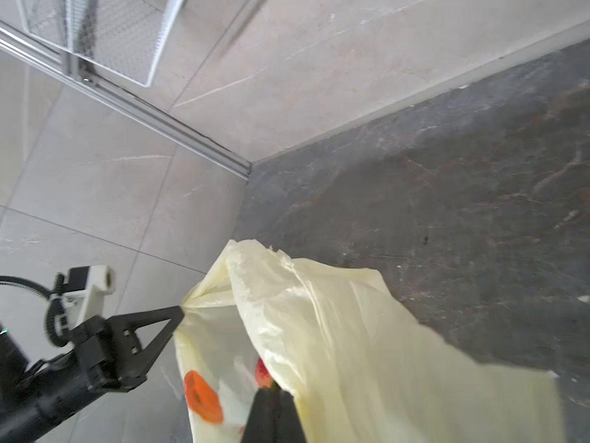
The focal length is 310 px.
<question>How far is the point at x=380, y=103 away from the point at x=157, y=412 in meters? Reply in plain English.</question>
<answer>Roughly 0.782 m in a straight line.</answer>
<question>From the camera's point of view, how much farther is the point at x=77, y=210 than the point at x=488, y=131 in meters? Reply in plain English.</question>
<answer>By about 0.313 m.</answer>
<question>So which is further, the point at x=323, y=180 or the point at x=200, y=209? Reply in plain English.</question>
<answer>It's the point at x=200, y=209.</answer>
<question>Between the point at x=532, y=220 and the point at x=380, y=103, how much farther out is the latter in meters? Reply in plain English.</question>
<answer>Around 0.201 m, I think.</answer>
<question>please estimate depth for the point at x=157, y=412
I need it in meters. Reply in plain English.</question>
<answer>I'd estimate 0.716 m.</answer>
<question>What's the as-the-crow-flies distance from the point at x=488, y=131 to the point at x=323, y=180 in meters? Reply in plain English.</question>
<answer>It comes to 0.247 m.</answer>
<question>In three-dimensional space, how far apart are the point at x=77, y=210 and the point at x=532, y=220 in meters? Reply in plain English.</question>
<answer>It comes to 0.753 m.</answer>
